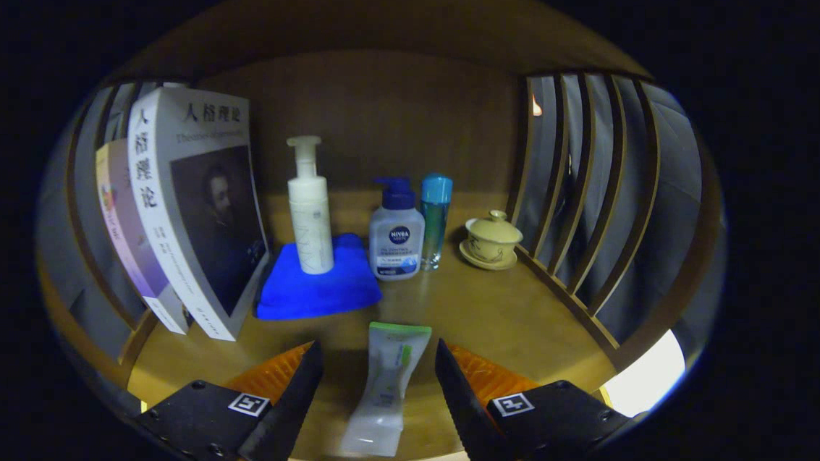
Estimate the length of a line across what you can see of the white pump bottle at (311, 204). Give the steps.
Actual span: about 4.3 cm
Edges: (289, 206), (328, 203)
Span in the image = sqrt((328 - 289)^2 + (206 - 203)^2) = 39 px
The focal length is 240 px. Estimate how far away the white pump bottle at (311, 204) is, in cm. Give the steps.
Depth = focal length * actual span / span in the image = 240 * 4.3 / 39 = 26.5 cm
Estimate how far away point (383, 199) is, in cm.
24.2
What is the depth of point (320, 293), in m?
0.24
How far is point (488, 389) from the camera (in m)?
0.08
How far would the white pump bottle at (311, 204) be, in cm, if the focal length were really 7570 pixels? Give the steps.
Depth = focal length * actual span / span in the image = 7570 * 4.3 / 39 = 834.6 cm
